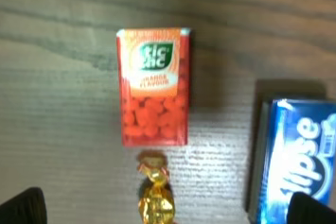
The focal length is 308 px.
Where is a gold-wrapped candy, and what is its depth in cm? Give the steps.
Location: (157, 215)
Edge pixels: (138, 204), (173, 197)
Apparent span = √((173 − 138)² + (204 − 197)²) = 36 px
Real span ≈ 2.1 cm
Distance from the camera = focal length × real span / apparent span = 308 × 2.1 / 36 = 18.0 cm
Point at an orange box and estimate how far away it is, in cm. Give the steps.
Location: (153, 86)
Edge pixels: (153, 28), (153, 145)
Apparent span = 145 − 28 = 117 px
Real span ≈ 6.3 cm
Distance from the camera = focal length × real span / apparent span = 308 × 6.3 / 117 = 16.6 cm
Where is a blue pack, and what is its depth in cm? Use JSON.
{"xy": [294, 165], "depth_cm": 15.8}
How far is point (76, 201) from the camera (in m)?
0.187
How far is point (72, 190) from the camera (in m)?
0.186
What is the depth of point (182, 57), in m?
0.159
